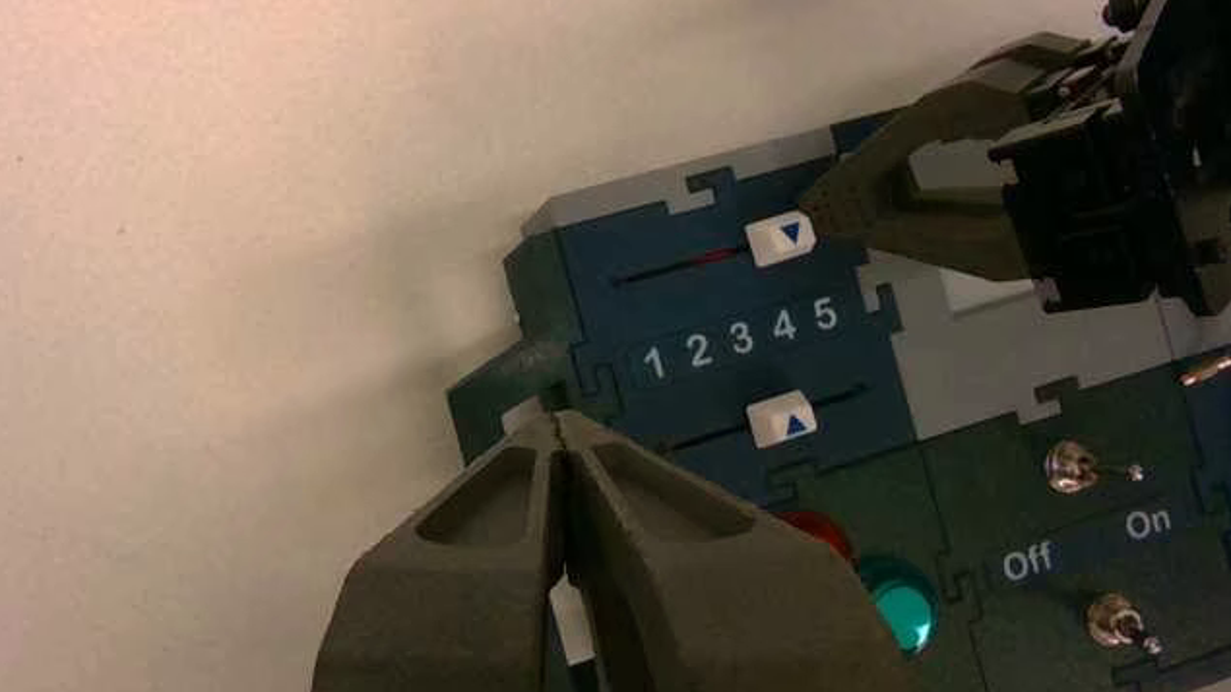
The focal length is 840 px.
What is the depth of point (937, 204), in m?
0.235
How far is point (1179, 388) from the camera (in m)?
0.290
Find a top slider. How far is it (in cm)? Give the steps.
Location: (782, 237)
Endpoints: (749, 248), (814, 229)
Apparent size = sqrt((814 - 749)**2 + (248 - 229)**2) = 68 px
Real size ~ 2.1 cm
Distance from the camera = focal length * real size / apparent size = 840 * 2.1 / 68 = 25.9 cm
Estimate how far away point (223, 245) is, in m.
0.343
